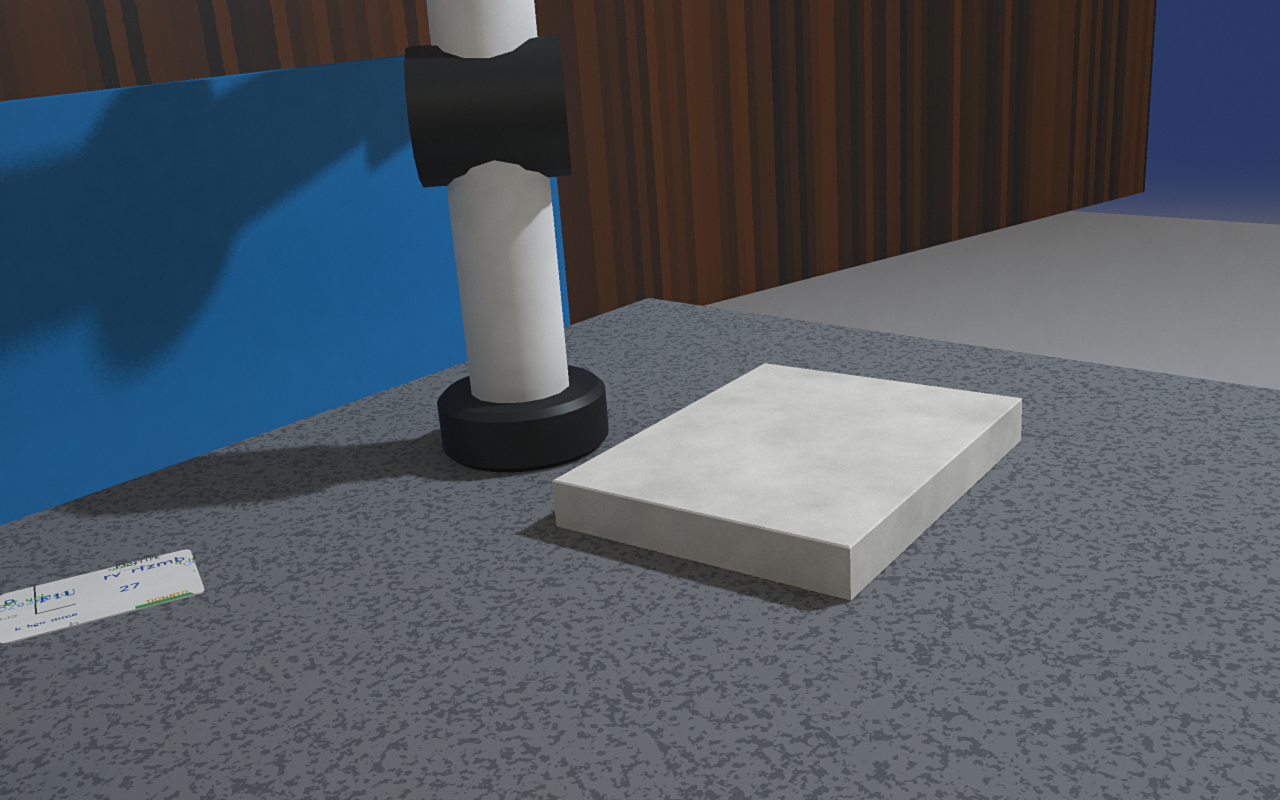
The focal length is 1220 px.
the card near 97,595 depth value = 56.5 centimeters
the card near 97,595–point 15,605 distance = 3.6 centimeters
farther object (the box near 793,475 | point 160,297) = point 160,297
